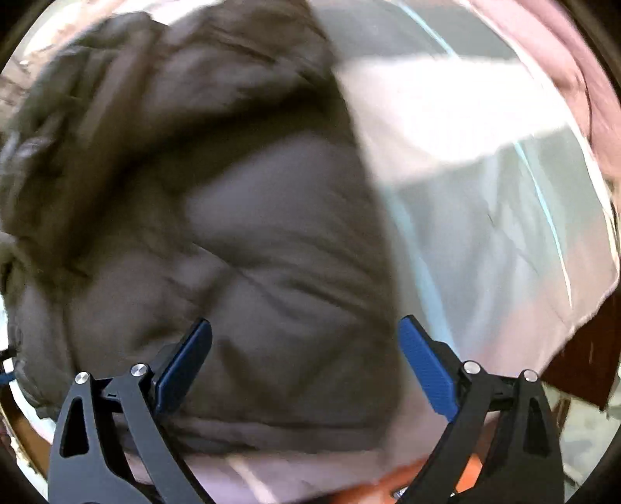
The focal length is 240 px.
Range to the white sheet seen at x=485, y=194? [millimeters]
around 185 mm
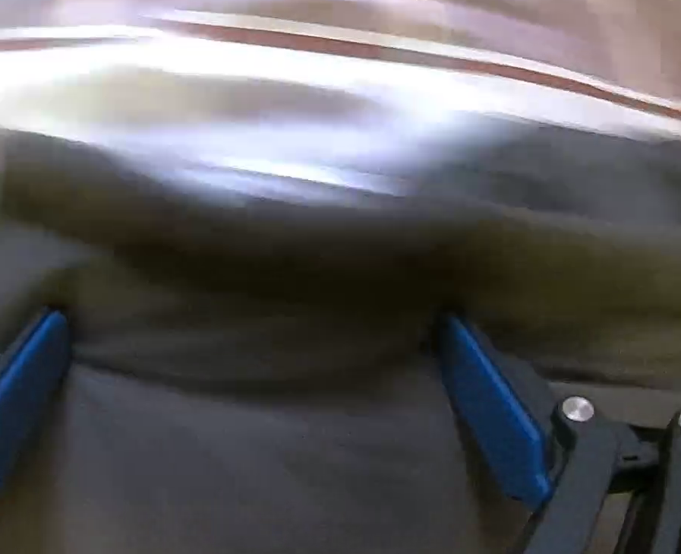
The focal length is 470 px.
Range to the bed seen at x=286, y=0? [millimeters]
around 226 mm
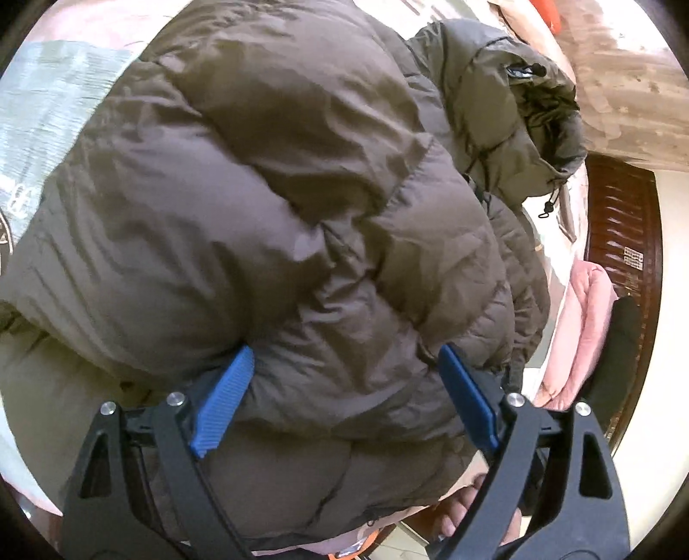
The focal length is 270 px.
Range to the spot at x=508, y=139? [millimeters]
around 223 mm
